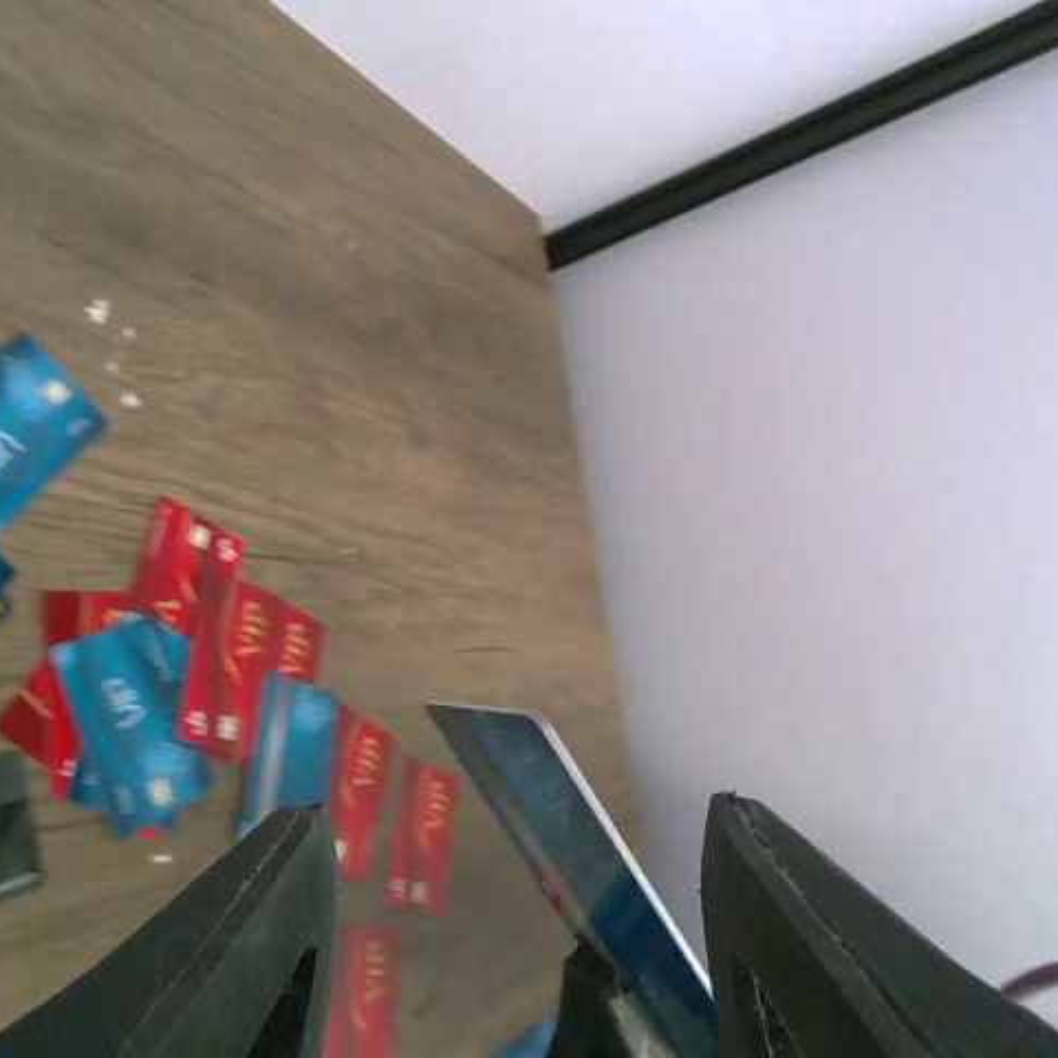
Sharing only one half of the picture, left or right, which half would mostly leave out the blue credit card @ (25, 419)? Answer: Right.
After the wrist spins the camera half a turn around its viewing axis, where would the red VIP card @ (422, 854) be relative to the blue credit card @ (25, 419): left or right? Answer: Left.
